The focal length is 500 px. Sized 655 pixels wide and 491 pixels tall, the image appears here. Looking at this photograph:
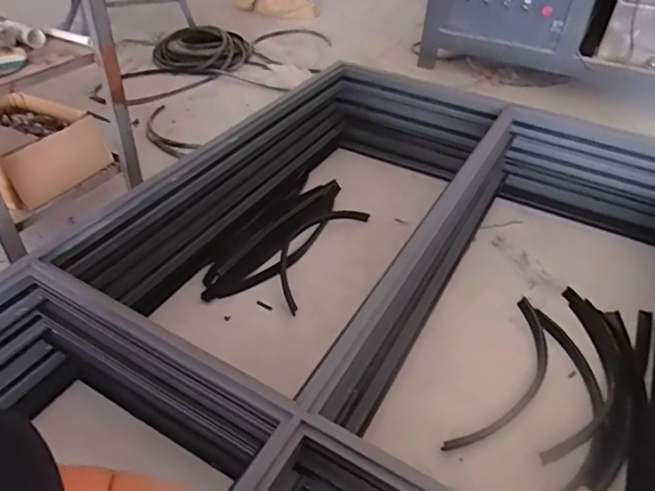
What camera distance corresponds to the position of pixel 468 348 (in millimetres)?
1126

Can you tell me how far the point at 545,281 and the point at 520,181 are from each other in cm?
35.3

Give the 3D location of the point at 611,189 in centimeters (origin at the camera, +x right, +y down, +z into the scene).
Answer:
(81.8, -16.3, 146.7)

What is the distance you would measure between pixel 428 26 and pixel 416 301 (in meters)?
1.870

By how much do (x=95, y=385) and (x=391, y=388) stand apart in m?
0.613

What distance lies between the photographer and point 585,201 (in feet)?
4.983

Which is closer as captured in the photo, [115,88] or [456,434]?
[456,434]

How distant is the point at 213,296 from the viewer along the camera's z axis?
1254 mm

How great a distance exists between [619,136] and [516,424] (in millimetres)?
867

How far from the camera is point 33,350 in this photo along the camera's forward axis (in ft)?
3.051

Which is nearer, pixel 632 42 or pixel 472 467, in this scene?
pixel 472 467

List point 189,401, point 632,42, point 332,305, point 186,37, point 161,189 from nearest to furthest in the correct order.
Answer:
point 189,401 < point 161,189 < point 332,305 < point 632,42 < point 186,37

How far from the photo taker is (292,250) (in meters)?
1.386

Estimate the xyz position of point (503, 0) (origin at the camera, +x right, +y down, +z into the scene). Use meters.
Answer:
(0.760, -1.062, 2.189)

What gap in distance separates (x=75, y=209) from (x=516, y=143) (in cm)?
128.7

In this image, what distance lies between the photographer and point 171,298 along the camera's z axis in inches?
48.74

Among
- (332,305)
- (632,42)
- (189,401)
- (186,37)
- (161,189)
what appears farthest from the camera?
(186,37)

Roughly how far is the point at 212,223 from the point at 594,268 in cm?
106.2

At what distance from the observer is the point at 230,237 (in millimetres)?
1389

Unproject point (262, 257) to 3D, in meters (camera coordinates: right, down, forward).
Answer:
(-0.177, 0.033, 1.357)

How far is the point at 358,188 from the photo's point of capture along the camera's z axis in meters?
1.612

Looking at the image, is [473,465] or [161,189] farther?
[161,189]

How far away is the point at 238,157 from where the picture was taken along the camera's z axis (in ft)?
4.406
